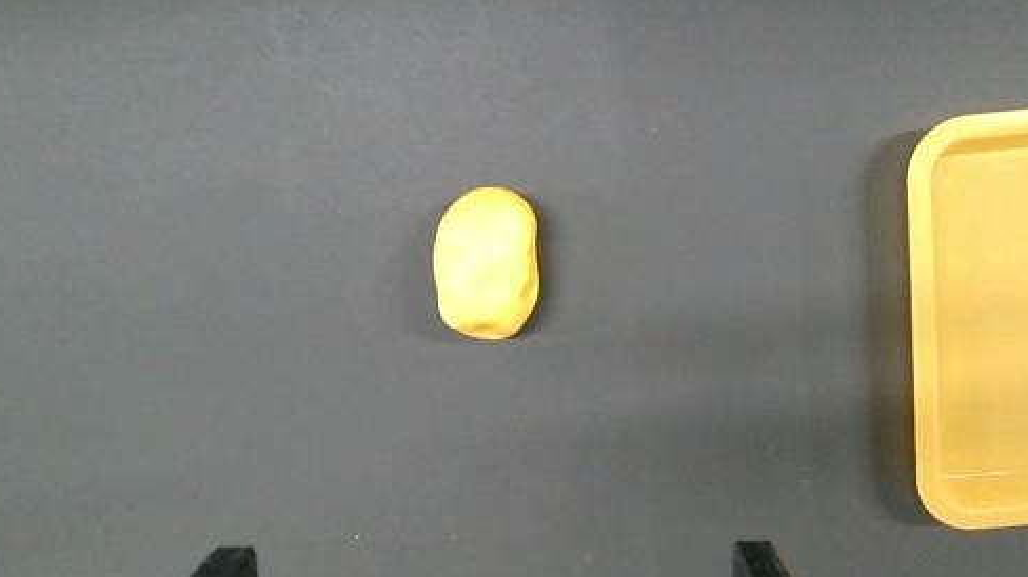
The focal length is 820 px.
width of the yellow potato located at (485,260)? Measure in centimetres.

6 centimetres

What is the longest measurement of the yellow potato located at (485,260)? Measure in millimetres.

91 millimetres

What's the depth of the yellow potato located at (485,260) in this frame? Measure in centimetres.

48 centimetres

